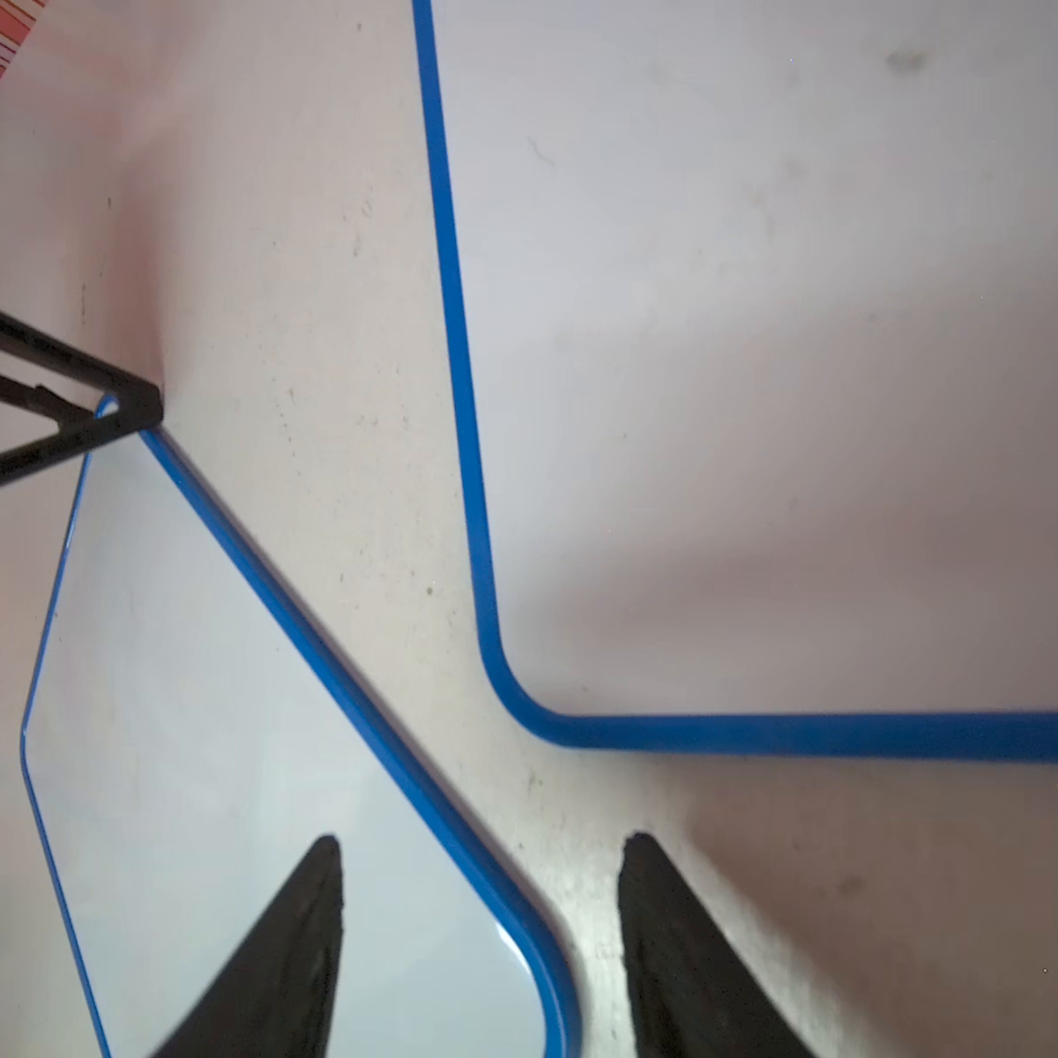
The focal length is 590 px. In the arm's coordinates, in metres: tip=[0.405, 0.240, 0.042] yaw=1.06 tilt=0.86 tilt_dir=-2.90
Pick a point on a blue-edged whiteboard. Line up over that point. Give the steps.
Blue-edged whiteboard: at (901, 288)
Spot straight below the gripper: (592, 814)
Error right in the image ≈ 0.057 m
Error up in the image ≈ 0.084 m
Image right, in the arm's axes = (cos(yaw), sin(yaw)) = (cos(1.06), sin(1.06)) = (0.489, 0.872)
Image up, in the arm's axes = (-sin(yaw), cos(yaw)) = (-0.872, 0.489)
Move = error right × image right + error up × image up = 0.057 × (0.489, 0.872) + 0.084 × (-0.872, 0.489) = (-0.045, 0.091) m
Target = tip + move = (0.405, 0.240) + (-0.045, 0.091) = (0.360, 0.331) m
Distance to move = √((-0.045)² + 0.091²) = 0.102 m
Already lined up (within 0.02 m)? 0.102 ≥ 0.02, so no
